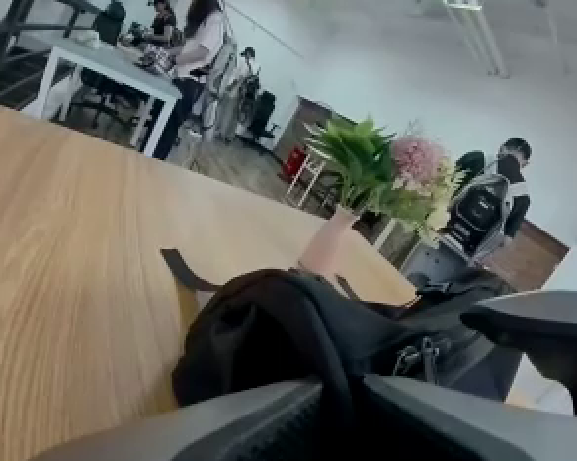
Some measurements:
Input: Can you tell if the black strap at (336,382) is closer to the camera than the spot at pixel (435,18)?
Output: Yep
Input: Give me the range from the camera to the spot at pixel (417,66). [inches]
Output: About 138.2 inches
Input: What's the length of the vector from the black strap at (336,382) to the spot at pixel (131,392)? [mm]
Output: About 171 millimeters
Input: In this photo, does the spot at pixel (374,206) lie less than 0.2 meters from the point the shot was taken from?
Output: Nope
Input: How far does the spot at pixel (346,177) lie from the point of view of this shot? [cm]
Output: About 46.2 centimeters
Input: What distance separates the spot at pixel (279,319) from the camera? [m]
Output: About 0.126 meters
